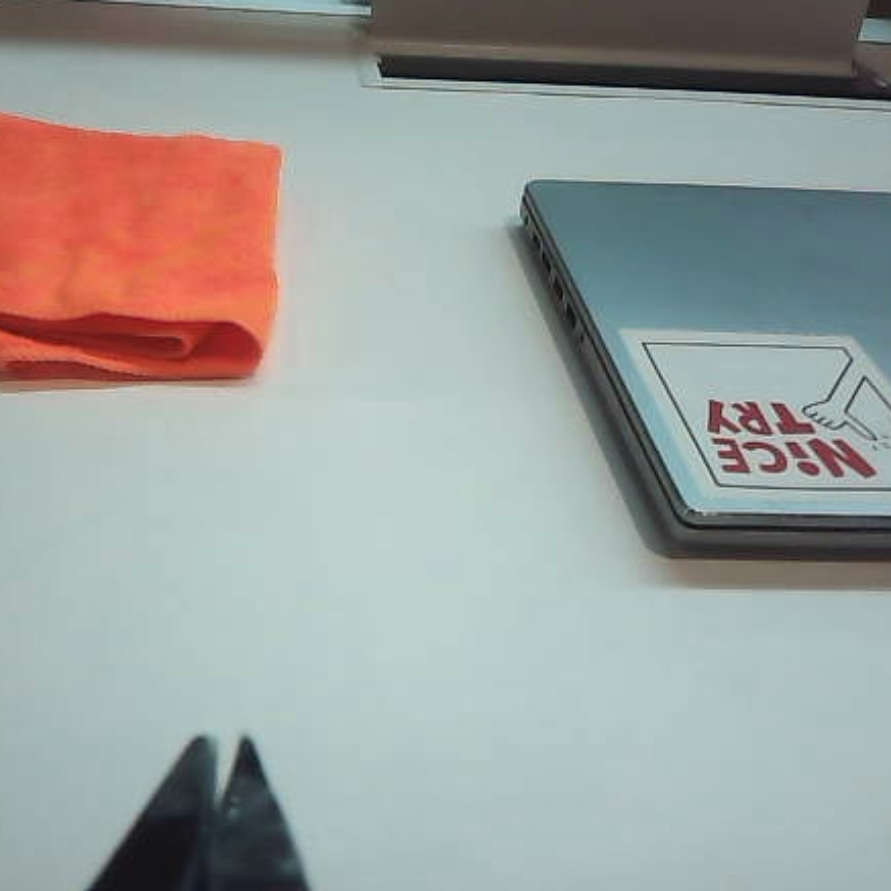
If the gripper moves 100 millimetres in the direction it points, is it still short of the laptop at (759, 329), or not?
Yes

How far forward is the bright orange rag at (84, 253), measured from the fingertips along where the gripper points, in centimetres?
Approx. 29.8 centimetres.

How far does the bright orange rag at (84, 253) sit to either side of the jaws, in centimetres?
That's 8.8 centimetres left.

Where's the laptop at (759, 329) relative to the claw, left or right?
Right, I think.

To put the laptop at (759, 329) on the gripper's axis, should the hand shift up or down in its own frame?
It's down.

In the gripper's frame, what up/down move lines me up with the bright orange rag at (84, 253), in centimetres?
You'd move 5.1 centimetres down.

